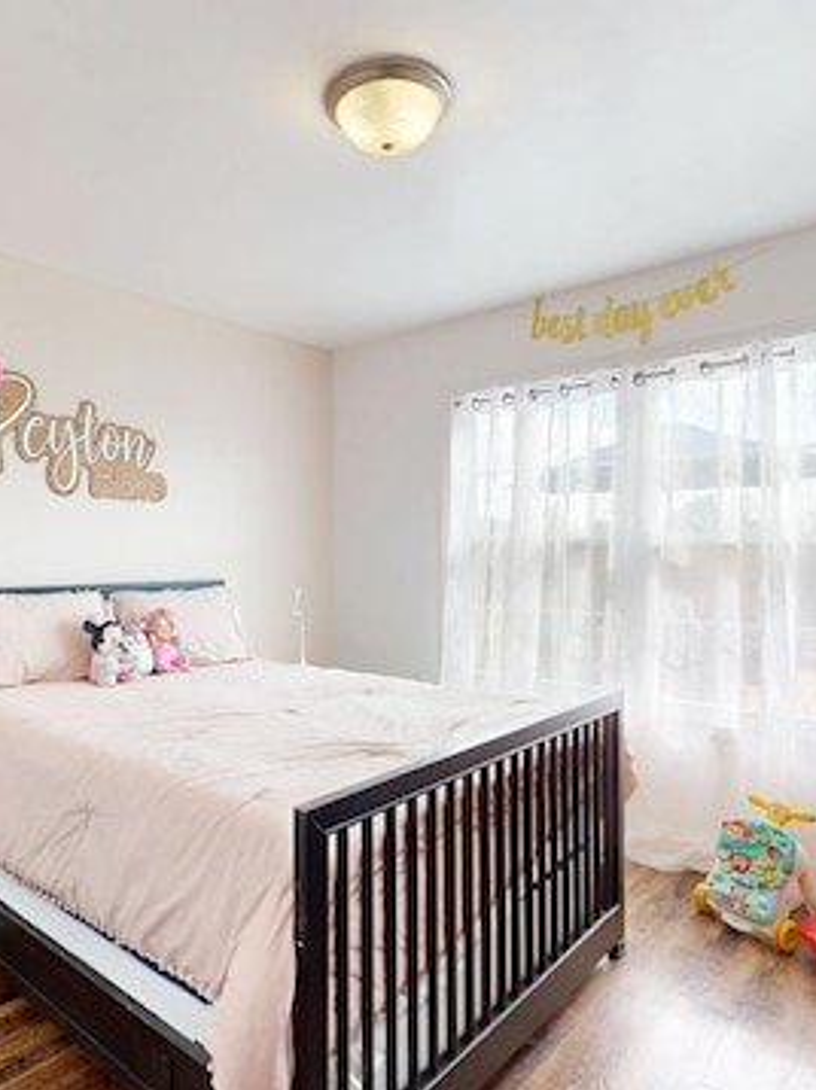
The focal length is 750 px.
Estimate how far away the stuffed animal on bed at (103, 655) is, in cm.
270.5
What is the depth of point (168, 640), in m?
2.981
